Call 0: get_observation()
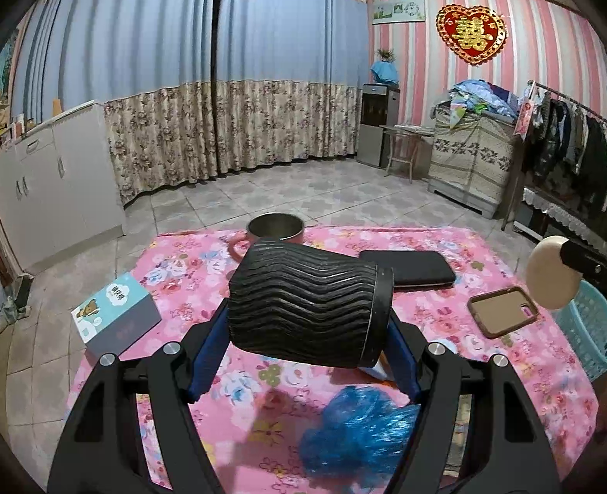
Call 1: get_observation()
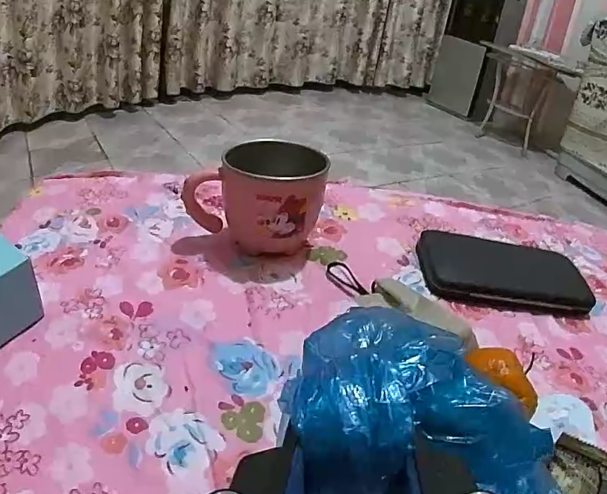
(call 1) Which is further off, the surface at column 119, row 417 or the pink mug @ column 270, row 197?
The more distant is the pink mug @ column 270, row 197.

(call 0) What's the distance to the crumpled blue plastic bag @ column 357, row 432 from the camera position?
It's about 0.127 meters away.

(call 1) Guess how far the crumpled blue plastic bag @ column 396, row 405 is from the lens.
0.097 meters, roughly.

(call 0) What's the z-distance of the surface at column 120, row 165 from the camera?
Around 1.476 meters.

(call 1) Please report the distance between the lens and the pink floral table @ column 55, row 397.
Roughly 0.218 meters.

